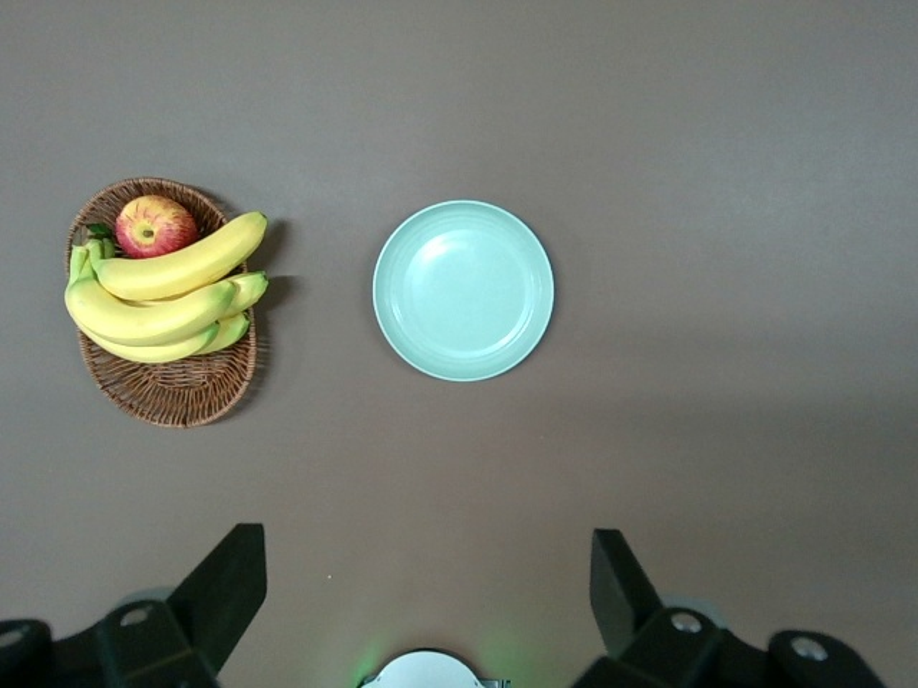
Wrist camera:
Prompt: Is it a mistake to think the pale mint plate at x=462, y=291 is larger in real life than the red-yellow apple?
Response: no

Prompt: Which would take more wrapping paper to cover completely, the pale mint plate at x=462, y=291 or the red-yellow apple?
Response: the pale mint plate

